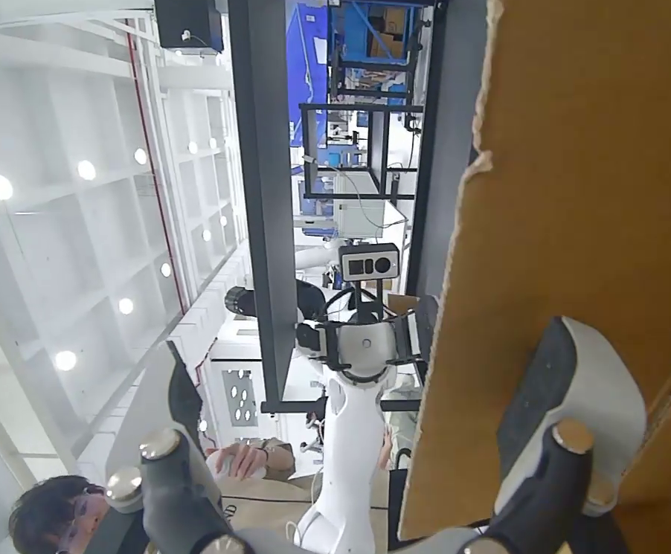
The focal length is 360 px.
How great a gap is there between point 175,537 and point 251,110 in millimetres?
574

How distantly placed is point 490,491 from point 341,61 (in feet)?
12.06

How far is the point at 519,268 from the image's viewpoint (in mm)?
108

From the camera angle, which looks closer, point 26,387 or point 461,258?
point 461,258

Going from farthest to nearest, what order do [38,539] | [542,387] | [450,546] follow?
[38,539] > [542,387] > [450,546]

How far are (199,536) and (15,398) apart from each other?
14.196ft

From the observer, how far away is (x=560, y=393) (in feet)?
0.24

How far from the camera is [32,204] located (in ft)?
11.50

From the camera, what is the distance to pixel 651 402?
0.13 m

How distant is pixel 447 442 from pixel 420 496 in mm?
34

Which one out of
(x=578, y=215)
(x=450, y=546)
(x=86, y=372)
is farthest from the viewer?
(x=86, y=372)

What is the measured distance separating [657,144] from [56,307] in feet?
15.40

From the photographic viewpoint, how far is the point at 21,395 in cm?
321.6

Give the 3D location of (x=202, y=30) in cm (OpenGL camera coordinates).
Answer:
(-114.5, 209.6, -325.6)

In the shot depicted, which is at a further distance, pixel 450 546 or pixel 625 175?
pixel 625 175

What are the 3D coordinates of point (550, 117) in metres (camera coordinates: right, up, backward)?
(0.057, 0.042, -0.092)

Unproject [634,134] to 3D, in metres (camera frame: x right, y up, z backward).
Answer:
(0.083, 0.040, -0.092)

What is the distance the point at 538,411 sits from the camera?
0.07m

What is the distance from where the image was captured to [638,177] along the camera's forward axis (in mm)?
96

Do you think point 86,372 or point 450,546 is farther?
point 86,372

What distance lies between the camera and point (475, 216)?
0.338 feet

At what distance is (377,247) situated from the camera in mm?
385

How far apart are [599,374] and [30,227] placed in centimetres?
448.1
